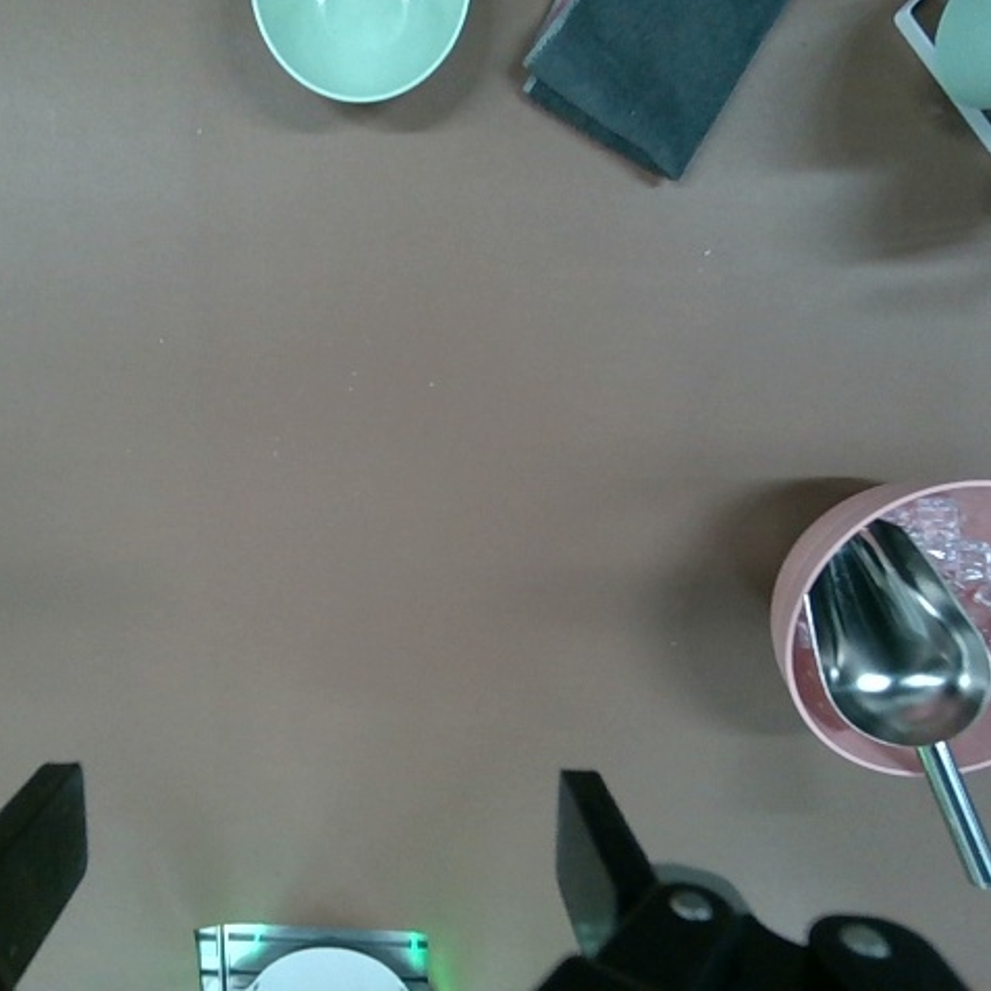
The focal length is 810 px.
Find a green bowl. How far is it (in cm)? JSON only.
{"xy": [356, 46], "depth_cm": 47.7}
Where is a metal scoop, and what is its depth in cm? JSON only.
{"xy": [904, 659], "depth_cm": 50.7}
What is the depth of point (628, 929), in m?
0.101
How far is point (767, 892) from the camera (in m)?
0.645
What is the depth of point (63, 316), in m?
0.539
